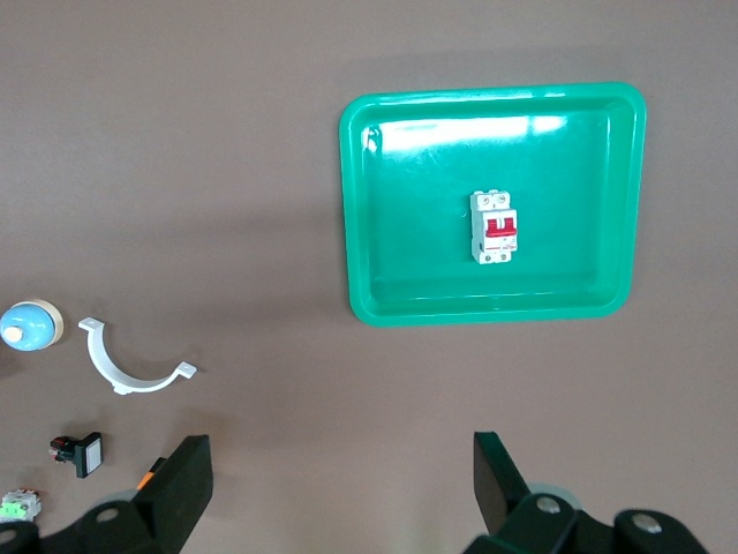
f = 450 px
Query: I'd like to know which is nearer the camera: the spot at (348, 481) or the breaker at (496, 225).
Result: The breaker at (496, 225)
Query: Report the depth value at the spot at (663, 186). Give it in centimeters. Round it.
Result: ~52 centimeters
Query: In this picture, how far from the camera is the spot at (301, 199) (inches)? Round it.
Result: ~21 inches
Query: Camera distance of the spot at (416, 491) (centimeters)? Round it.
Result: ~63 centimeters
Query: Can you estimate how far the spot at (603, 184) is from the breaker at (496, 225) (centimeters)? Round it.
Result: ~16 centimeters
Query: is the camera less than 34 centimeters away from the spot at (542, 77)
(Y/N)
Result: N
